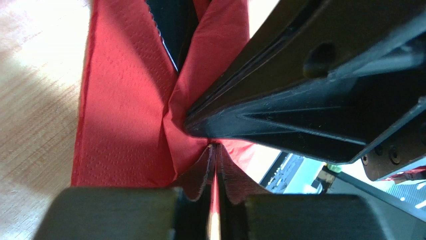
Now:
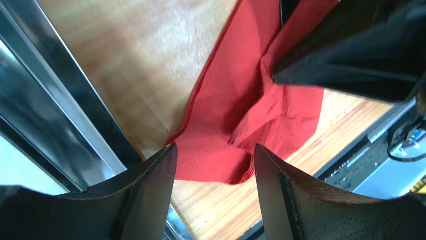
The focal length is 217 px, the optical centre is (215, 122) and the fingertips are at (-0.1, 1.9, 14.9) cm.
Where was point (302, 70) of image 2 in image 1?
[219, 122]
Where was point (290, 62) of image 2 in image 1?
[203, 113]
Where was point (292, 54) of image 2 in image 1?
[204, 102]
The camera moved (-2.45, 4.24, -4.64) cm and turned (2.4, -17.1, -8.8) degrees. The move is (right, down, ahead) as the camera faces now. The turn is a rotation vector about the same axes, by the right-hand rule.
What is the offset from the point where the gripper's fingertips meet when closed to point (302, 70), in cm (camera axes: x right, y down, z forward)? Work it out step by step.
Match in image 1: (219, 122)
Lens distortion: small
With the camera's turn undone = (219, 122) rotated by (-2.4, 17.1, 8.8) degrees = (285, 137)
Parallax in y = 137 - 70 = 67 px
Pixels from centre = 137 - 122 = 15 px
Depth = (focal length * move down - pixels from centre * move ahead) / parallax = (217 * 4.24 - 15 * (-4.64)) / 67 = (920.08 - (-69.6)) / 67 = 989.68 / 67 = 14.8 cm
Right of the camera = (x - centre x) * depth / focal length = (302 - 215) * 14.8 / 217 = 5.9 cm
Down from the camera = (y - centre y) * depth / focal length = (70 - 122) * 14.8 / 217 = -3.5 cm
From the fingertips = (right, down, depth) - fingertips = (5.9, -3.5, 14.8) - (-0.1, 1.9, 14.9) = (6.0, -5.4, -0.1) cm
Between the fingers? no
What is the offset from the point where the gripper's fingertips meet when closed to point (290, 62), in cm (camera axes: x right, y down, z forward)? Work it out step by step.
Match in image 1: (203, 113)
Lens distortion: small
With the camera's turn undone = (203, 113) rotated by (-2.4, 17.1, 8.8) degrees = (269, 125)
Parallax in y = 125 - 62 = 63 px
Pixels from centre = 125 - 122 = 3 px
Depth = (focal length * move down - pixels from centre * move ahead) / parallax = (217 * 4.24 - 3 * (-4.64)) / 63 = (920.08 - (-13.92)) / 63 = 934 / 63 = 14.8 cm
Right of the camera = (x - centre x) * depth / focal length = (290 - 215) * 14.8 / 217 = 5.1 cm
Down from the camera = (y - centre y) * depth / focal length = (62 - 122) * 14.8 / 217 = -4.1 cm
From the fingertips = (right, down, depth) - fingertips = (5.1, -4.1, 14.8) - (-0.1, 1.9, 14.9) = (5.2, -6.0, -0.1) cm
Between the fingers? no
